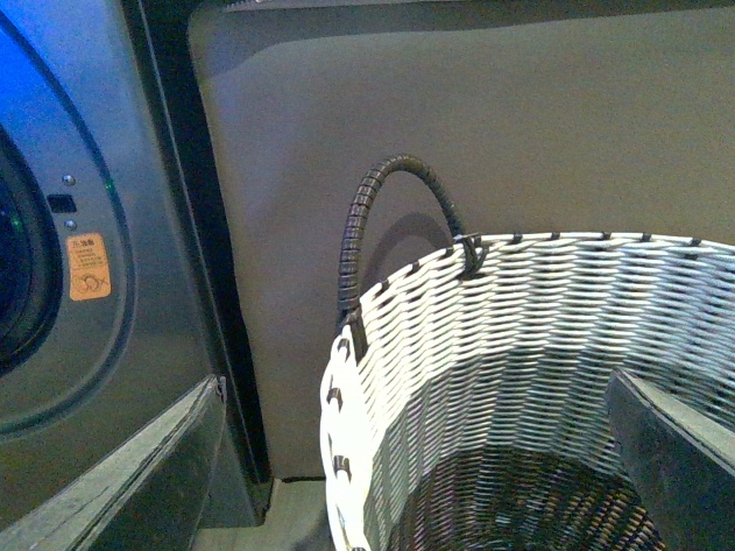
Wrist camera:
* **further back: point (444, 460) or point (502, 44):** point (444, 460)
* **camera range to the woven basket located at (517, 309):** 41.1 cm
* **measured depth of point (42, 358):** 45.0 cm
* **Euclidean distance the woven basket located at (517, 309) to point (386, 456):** 17.0 cm
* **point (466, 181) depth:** 37.9 cm
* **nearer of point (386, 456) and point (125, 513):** point (125, 513)
